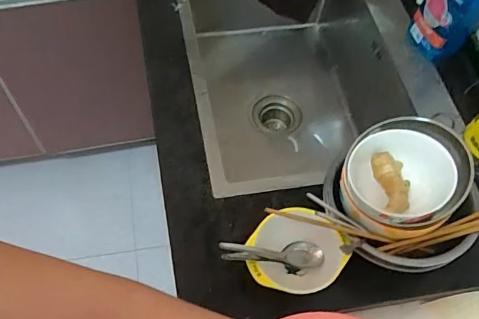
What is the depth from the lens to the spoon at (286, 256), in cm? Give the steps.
Edges: (221, 258), (324, 255)
Actual span across the view ≈ 13.8 cm
Span in pixels = √((324 - 221)² + (258 - 255)²) = 103 px
Focal length ≈ 440 px
Distance from the camera = focal length · actual span / span in pixels = 440 · 13.8 / 103 = 59.0 cm
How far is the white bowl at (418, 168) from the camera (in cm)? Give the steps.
Edges: (344, 176), (458, 176)
Actual span across the view ≈ 15.4 cm
Span in pixels = 458 - 344 = 114 px
Distance from the camera = focal length · actual span / span in pixels = 440 · 15.4 / 114 = 59.4 cm
